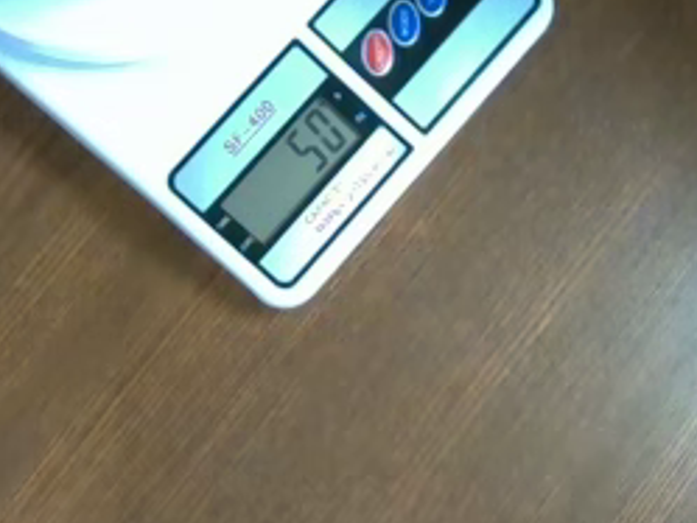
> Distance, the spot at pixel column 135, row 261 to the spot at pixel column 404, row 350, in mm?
100
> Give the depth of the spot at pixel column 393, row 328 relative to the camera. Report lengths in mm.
325
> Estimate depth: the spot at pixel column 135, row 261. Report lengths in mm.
321
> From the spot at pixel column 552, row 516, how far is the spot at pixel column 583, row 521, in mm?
11
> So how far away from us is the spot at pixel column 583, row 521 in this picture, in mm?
320
